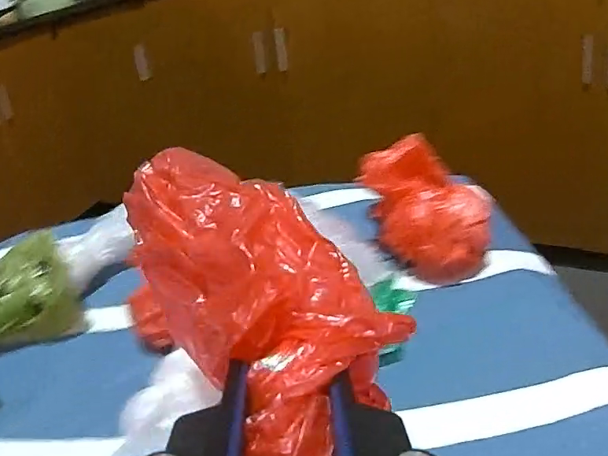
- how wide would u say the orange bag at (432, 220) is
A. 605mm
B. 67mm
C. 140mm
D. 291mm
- B
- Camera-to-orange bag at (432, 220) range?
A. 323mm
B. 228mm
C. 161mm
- A
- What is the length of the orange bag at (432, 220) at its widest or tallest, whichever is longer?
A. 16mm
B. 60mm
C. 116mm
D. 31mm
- C
